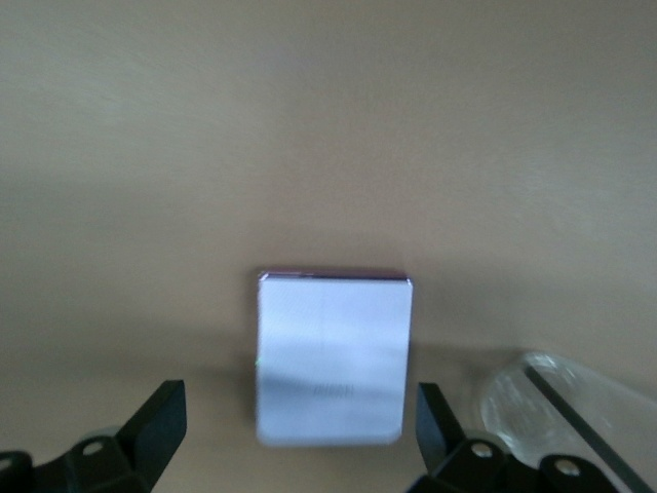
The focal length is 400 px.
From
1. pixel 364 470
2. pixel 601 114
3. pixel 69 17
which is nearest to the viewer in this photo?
pixel 69 17

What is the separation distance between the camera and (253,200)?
0.195 meters

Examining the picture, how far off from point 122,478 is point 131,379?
127mm

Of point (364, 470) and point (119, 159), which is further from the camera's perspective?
point (364, 470)

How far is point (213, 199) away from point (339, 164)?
0.209 feet

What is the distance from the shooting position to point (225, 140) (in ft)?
0.622

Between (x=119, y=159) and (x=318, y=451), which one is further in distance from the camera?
(x=318, y=451)

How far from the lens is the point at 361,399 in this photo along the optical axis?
20.0 cm

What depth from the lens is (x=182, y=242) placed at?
0.195 m

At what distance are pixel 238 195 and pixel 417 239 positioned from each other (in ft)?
0.302

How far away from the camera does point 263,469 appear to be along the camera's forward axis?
216 mm

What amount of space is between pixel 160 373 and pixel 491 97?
218mm

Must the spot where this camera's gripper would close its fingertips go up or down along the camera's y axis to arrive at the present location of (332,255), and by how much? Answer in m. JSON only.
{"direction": "up", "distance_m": 0.056}

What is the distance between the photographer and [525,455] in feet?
0.727

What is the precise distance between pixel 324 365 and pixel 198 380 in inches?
2.67

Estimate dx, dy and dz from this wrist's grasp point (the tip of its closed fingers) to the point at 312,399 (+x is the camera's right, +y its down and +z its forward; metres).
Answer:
(0.002, 0.015, 0.033)

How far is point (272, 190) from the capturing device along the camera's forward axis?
0.638ft

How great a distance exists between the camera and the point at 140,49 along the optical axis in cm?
18.2

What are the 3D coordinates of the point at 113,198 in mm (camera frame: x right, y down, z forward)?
(-105, -24, 190)

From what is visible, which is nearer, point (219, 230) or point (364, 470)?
point (219, 230)

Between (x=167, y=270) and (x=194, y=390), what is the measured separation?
0.065m

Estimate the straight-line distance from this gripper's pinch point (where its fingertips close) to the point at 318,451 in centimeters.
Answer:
7.4

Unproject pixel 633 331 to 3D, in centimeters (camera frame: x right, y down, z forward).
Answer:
(16.8, 4.6, 21.8)

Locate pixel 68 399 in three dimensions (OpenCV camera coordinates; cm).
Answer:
(-13.5, 7.7, 20.2)

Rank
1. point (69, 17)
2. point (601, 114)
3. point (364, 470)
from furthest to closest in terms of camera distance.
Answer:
point (364, 470)
point (601, 114)
point (69, 17)

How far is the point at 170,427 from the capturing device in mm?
136

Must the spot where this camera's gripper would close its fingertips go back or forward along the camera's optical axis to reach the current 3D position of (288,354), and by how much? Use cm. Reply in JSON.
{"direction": "forward", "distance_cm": 2.9}
